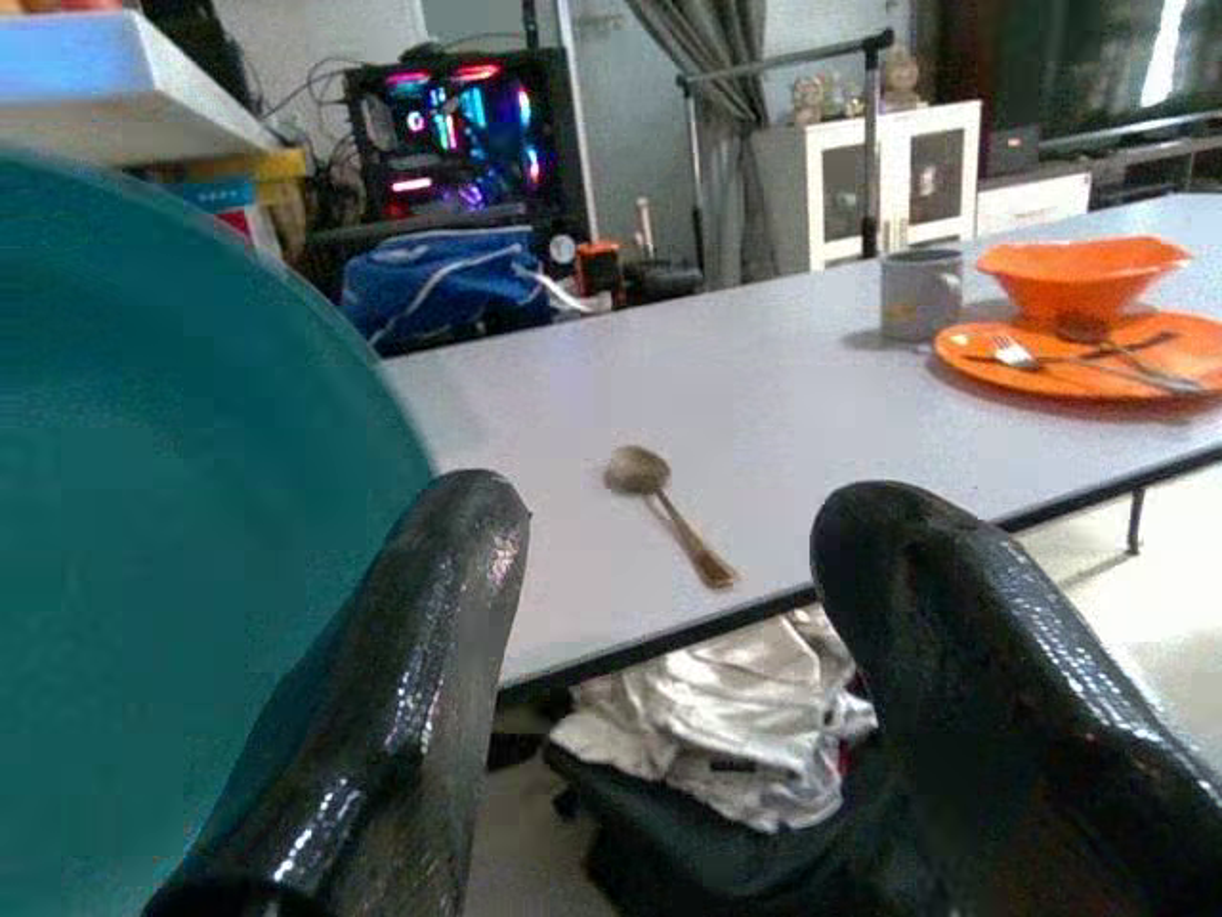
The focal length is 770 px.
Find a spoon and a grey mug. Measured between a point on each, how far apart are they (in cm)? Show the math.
Spoon: pixel (665, 505), depth ≈ 49.7 cm
Grey mug: pixel (921, 289), depth ≈ 73.3 cm
Difference across the image ≈ 32.2 cm
Depth difference = 73.3 − 49.7 = 23.6 cm
Straight-line distance = √(difference across the image² + depth difference²) = √(32.2² + 23.6²) = 39.9 cm
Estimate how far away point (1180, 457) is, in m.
0.466
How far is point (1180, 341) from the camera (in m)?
0.620
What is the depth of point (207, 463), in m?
0.183
